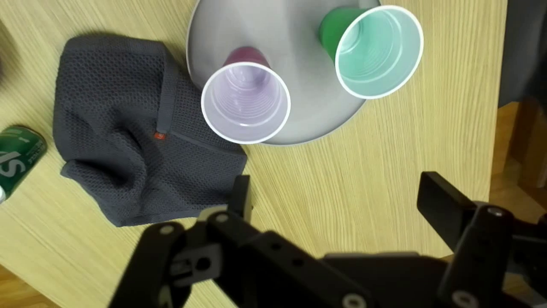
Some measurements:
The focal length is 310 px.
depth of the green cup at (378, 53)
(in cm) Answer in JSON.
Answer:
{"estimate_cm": 37.1}
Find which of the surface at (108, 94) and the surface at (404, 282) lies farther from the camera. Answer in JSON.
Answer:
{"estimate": "surface at (108, 94)"}
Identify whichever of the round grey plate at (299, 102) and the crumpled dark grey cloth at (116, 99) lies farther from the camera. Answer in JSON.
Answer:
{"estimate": "round grey plate"}
